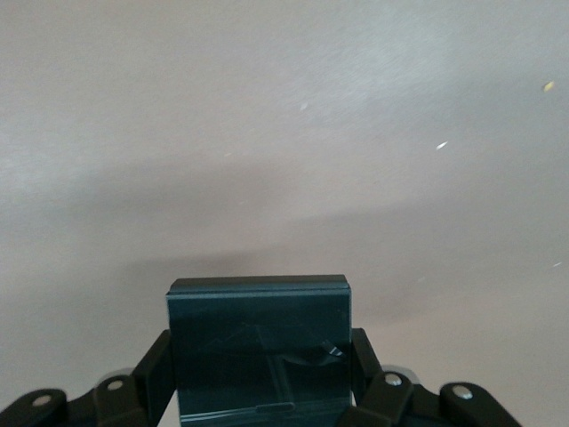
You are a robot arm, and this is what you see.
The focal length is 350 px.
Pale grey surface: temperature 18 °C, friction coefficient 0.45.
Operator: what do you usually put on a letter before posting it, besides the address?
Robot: A postage stamp.
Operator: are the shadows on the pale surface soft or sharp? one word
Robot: Soft
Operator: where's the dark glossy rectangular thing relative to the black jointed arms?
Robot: It sits between the two black jointed arms at the bottom of the view.
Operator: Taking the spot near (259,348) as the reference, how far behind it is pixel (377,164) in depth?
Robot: 99 millimeters
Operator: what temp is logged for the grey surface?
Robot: The grey surface is logged at 18 °C.
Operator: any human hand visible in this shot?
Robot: No, no hand visible.
